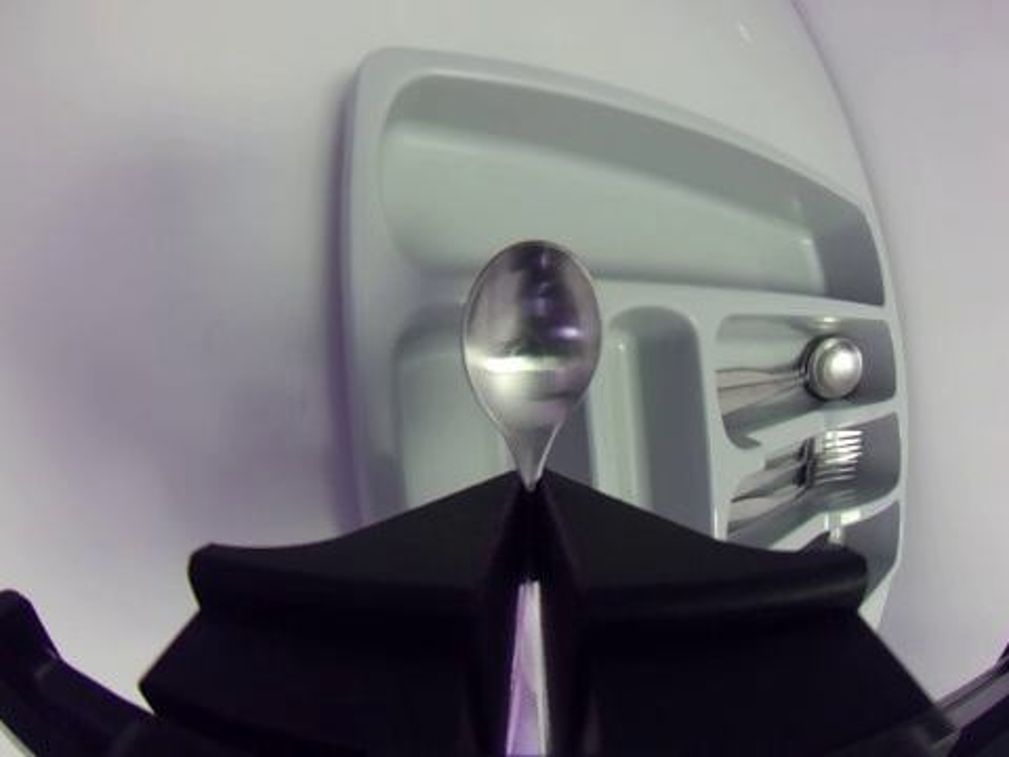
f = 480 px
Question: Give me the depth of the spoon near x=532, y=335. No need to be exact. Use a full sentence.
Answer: The estimated depth of the spoon near x=532, y=335 from the camera is 92 millimetres.

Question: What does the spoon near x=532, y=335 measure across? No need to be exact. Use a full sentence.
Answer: The real-world width of the spoon near x=532, y=335 is close to 27 millimetres.

